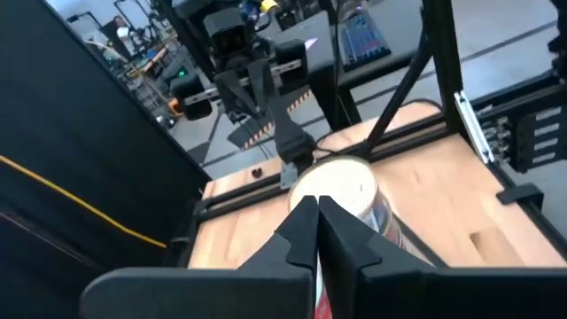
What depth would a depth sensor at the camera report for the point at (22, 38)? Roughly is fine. 1.3 m.
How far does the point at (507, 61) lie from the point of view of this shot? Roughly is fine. 2.0 m.
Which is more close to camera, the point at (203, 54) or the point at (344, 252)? The point at (344, 252).
